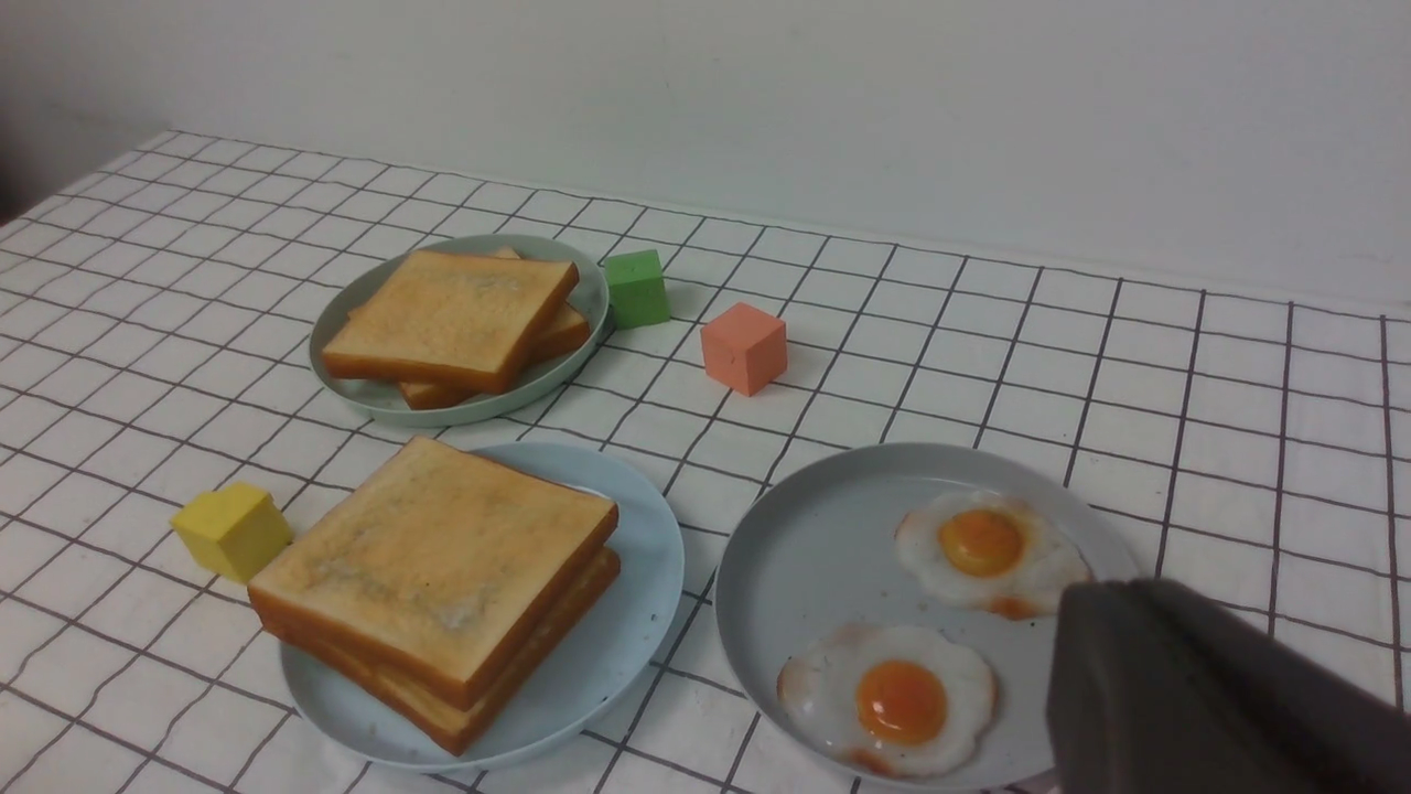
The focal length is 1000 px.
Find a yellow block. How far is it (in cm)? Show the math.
Location: (233, 527)
Edges: (196, 561), (270, 497)
Size in pixels = sqrt((270 - 196)^2 + (561 - 497)^2) = 98 px
True size: about 5.3 cm
Depth = focal length * true size / size in pixels = 1000 * 5.3 / 98 = 54.1 cm
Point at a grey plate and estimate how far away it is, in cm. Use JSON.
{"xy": [810, 577], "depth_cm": 48.2}
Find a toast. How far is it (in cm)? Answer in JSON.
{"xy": [423, 577], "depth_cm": 44.2}
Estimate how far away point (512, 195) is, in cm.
81.3
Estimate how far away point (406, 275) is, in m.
0.643
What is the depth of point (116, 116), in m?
1.002
